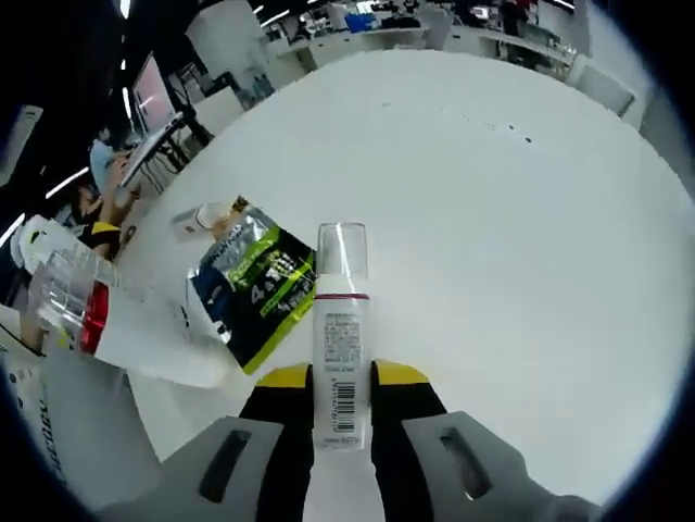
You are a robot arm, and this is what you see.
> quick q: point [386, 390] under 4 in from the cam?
Yes
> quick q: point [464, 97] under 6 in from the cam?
No
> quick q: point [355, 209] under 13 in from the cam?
Yes
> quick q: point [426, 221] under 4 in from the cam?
No
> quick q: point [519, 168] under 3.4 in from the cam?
No
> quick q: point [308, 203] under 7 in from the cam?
No
